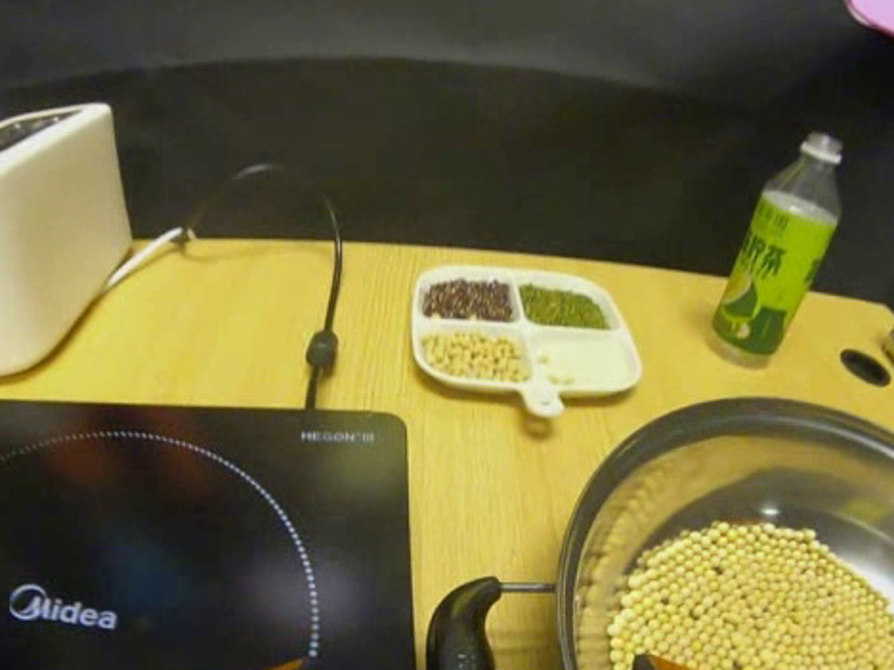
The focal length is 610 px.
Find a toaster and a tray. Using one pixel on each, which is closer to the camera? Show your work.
Toaster: at (2, 233), depth ≈ 26.4 cm
Tray: at (579, 357), depth ≈ 41.9 cm
Depths: 26.4 < 41.9
Closer: toaster
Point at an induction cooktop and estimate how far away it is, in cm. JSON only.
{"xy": [111, 554], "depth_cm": 19.8}
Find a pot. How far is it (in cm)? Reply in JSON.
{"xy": [782, 462], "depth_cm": 30.9}
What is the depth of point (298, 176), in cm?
54.3
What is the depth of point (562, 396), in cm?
38.6
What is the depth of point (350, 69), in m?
0.47
